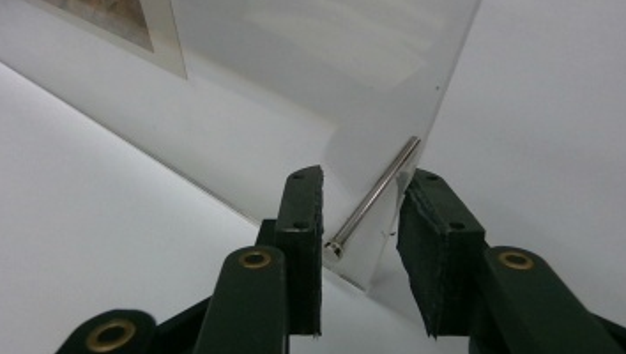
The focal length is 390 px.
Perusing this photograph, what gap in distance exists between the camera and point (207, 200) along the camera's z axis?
0.520 feet

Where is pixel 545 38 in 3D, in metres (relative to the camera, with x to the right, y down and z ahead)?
(0.121, -0.072, 0.192)

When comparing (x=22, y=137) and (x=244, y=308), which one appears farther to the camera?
(x=22, y=137)

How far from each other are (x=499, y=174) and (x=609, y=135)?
55mm

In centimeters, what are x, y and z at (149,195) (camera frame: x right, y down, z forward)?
(-6.7, 0.8, 16.2)

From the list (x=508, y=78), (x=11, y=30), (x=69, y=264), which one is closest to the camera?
(x=69, y=264)

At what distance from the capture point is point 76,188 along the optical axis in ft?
0.545

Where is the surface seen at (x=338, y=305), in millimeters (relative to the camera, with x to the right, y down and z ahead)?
(9, 46, 138)

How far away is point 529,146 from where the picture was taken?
16.1 cm

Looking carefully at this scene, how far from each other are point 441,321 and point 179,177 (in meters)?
0.125

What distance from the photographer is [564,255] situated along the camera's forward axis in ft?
0.446

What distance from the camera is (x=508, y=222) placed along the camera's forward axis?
5.67 inches

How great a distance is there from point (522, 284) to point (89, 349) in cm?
6.7

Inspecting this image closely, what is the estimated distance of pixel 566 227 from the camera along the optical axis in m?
0.141

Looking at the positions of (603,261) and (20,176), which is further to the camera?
(20,176)

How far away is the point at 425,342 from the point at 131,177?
0.437 feet

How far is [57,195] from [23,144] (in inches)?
1.42

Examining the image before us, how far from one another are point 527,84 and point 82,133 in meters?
0.211

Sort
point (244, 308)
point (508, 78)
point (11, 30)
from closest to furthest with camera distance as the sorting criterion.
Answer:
point (244, 308) < point (508, 78) < point (11, 30)

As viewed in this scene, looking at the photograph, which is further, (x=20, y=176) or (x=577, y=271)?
(x=20, y=176)

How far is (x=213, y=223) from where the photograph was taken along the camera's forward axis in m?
0.153

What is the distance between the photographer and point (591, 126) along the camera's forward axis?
0.163 metres

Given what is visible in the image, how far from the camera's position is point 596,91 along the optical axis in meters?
0.173
